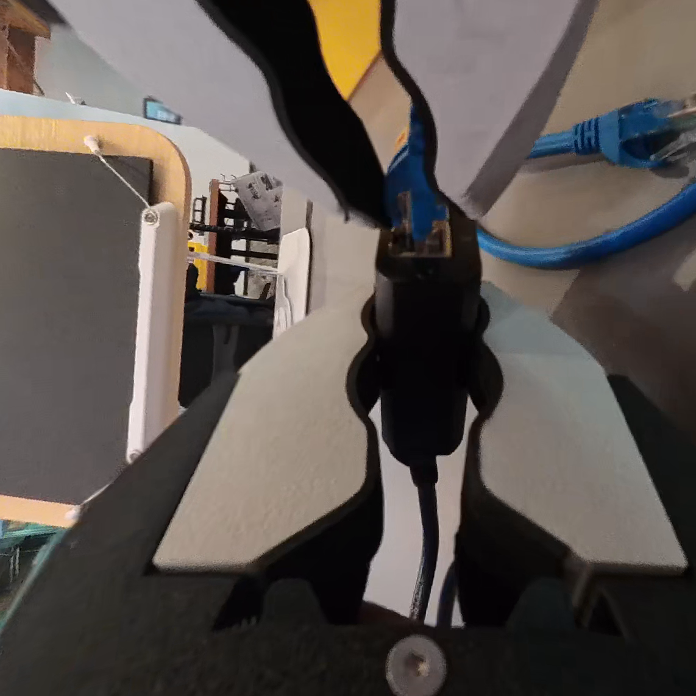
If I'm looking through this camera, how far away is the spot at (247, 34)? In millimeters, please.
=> 63 millimeters
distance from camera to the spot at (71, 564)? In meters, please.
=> 0.070 meters
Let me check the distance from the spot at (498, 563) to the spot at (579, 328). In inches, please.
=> 3.4 inches
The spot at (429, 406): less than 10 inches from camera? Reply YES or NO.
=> YES
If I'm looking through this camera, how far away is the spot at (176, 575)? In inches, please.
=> 2.6 inches
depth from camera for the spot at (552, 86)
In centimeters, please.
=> 6.0 centimeters
